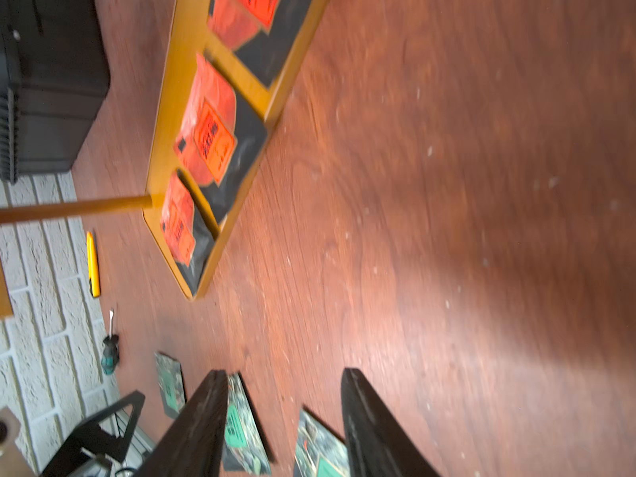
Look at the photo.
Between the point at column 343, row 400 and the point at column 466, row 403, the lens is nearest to the point at column 343, row 400.
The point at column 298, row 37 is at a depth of 14cm.
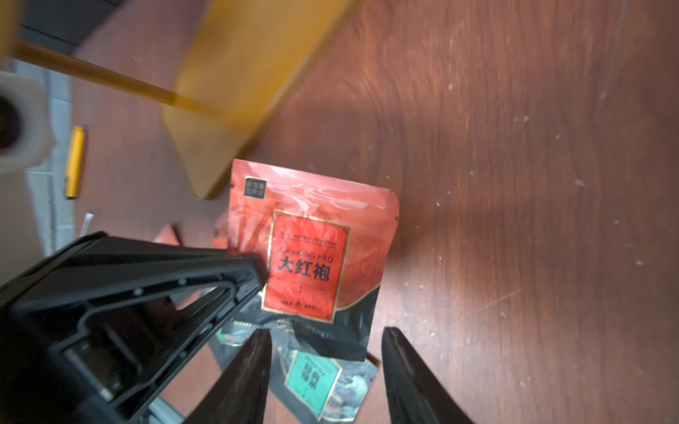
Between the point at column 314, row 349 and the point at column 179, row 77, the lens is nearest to the point at column 314, row 349.
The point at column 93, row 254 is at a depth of 10cm.
